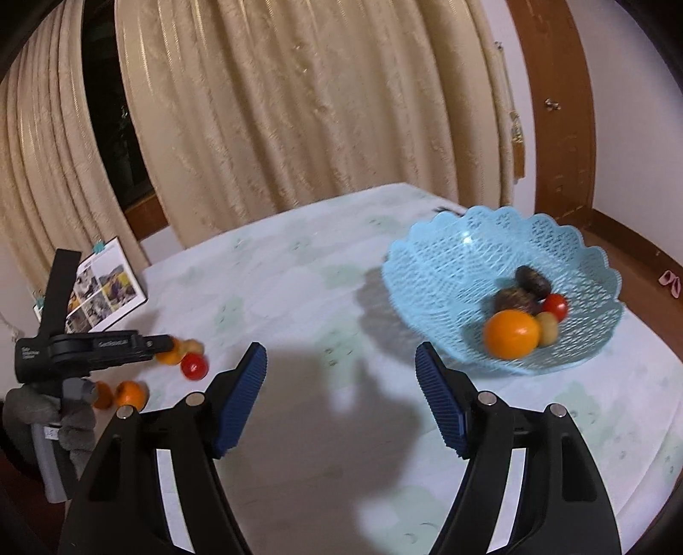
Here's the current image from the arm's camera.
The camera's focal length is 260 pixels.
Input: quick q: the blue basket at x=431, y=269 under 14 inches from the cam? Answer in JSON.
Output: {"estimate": true}
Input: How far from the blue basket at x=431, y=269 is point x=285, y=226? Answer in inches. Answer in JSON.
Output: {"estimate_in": 13.1}
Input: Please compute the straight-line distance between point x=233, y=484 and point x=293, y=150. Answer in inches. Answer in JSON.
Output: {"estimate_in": 31.0}
